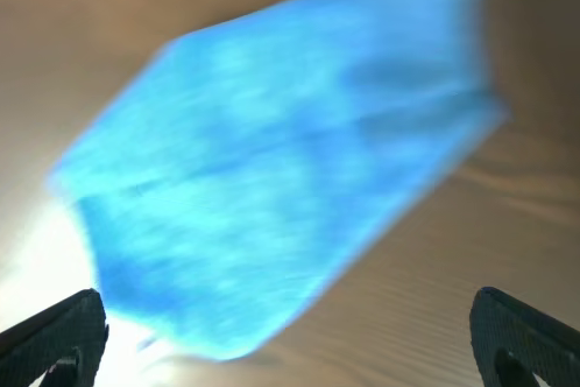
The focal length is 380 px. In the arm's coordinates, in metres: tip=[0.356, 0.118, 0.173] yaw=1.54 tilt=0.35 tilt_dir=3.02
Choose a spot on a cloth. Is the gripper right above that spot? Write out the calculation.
Cloth: at (302, 114)
Spot straight below the gripper: (274, 209)
Offset right in the image ≈ 0.019 m
Offset up in the image ≈ 0.068 m
Image right, in the arm's axes = (cos(yaw), sin(yaw)) = (cos(1.54), sin(1.54)) = (0.031, 1.000)
Image up, in the arm's axes = (-sin(yaw), cos(yaw)) = (-1.000, 0.031)
Move = offset right × image right + offset up × image up = 0.019 × (0.031, 1.000) + 0.068 × (-1.000, 0.031) = (-0.067, 0.021) m
New position = tip + move = (0.356, 0.118) + (-0.067, 0.021) = (0.289, 0.139) m
Length of the move = √((-0.067)² + 0.021²) = 0.070 m
Lined up (within 0.02 m)? 0.070 ≥ 0.02, so no
